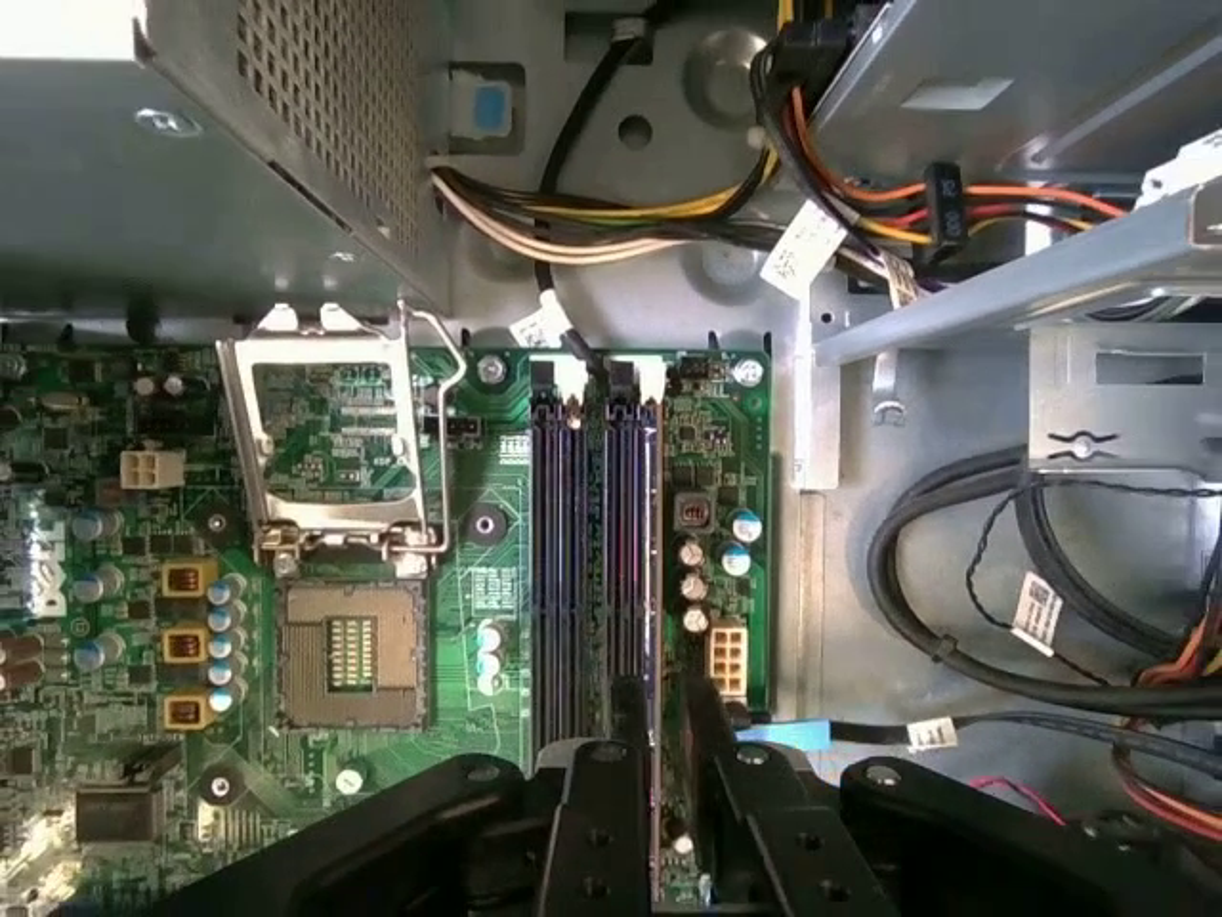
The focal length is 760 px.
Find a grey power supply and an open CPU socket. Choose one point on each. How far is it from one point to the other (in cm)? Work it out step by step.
Grey power supply: at (193, 136), depth: about 8.5 cm
Open CPU socket: at (354, 650), depth: about 21.1 cm
Difference in the image plane: about 9.3 cm
Depth difference = 21.1 - 8.5 = 12.6 cm
Total distance = sqrt(difference in the image plane^2 + depth difference^2) = sqrt(9.3^2 + 12.6^2) = 15.7 cm
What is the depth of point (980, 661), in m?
0.217
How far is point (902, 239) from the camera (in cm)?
19.1
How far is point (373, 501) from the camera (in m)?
0.211
